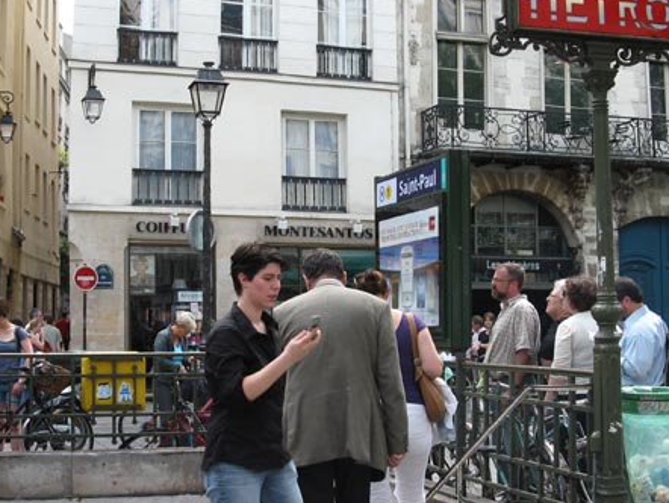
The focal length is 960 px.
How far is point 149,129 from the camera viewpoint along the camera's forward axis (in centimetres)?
2117

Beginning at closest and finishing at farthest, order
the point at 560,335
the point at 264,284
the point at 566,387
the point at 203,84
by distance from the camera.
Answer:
the point at 264,284 → the point at 566,387 → the point at 560,335 → the point at 203,84

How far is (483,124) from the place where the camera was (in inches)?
903

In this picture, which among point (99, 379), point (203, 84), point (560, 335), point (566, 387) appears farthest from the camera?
point (203, 84)

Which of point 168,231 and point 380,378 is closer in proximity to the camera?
point 380,378

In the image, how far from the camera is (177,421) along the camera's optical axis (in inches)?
408

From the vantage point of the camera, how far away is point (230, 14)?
72.4 ft

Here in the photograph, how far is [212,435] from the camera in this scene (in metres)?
4.04

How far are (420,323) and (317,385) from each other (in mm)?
1370

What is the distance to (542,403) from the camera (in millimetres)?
5928

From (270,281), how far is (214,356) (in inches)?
16.1

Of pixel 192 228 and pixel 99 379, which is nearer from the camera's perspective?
pixel 99 379

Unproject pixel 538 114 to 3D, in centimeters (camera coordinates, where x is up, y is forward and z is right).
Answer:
(327, 2330, 485)

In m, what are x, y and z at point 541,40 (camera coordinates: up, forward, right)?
(1.29, 5.94, 1.25)

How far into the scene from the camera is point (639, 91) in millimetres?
24777

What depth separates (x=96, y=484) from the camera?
9.97 m

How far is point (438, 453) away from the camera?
776 centimetres

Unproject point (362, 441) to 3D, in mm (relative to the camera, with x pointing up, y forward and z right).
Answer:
(-916, 4623, 133)

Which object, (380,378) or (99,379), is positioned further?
(99,379)

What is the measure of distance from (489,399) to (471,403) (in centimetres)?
29

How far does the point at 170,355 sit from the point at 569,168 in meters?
15.6

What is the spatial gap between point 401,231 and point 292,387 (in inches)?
139

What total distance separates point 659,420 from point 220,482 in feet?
9.60
